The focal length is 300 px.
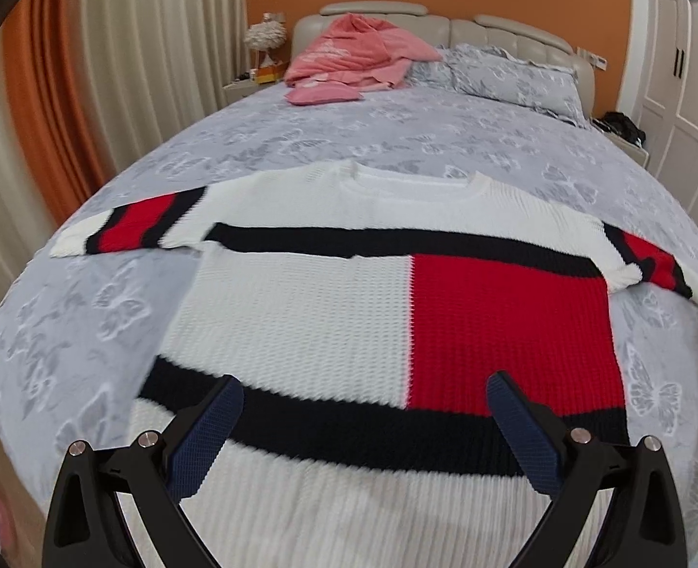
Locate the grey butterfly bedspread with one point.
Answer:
(97, 311)

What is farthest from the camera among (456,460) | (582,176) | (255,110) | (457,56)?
(457,56)

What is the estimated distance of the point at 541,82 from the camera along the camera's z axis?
935 mm

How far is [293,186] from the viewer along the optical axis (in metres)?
0.42

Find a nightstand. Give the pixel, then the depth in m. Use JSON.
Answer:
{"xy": [242, 90], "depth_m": 1.557}

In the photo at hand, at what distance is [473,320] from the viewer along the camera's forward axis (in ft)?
0.79

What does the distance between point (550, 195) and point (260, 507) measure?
0.58 m

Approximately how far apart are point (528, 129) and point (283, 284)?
3.036ft

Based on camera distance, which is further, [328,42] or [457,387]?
[328,42]

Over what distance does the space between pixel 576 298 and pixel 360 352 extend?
0.762 ft

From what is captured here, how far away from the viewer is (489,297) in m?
0.26

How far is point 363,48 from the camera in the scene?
1.04 meters

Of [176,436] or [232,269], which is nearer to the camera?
[176,436]

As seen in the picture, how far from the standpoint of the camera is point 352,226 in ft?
1.15

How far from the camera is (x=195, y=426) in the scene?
0.250 feet

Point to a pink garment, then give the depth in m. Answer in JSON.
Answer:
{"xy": [359, 54], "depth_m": 1.039}

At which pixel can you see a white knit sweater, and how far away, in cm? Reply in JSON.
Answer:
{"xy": [296, 311], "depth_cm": 26.2}

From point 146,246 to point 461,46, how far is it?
61.80 inches

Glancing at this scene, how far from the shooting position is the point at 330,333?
0.795 feet

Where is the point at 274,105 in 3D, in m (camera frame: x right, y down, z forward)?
(-0.260, -0.605, 0.860)

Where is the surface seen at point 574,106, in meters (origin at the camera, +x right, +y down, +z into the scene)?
(1.050, -0.844, 0.909)
